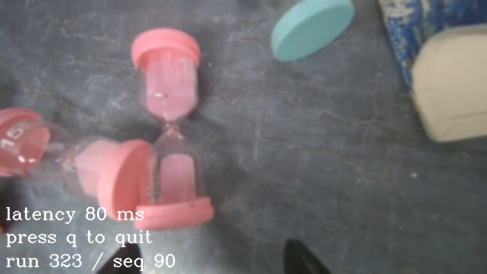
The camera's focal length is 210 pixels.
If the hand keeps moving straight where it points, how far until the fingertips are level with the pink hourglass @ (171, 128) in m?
0.051 meters
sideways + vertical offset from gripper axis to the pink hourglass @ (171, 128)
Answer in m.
0.026 meters to the left, 0.032 meters up
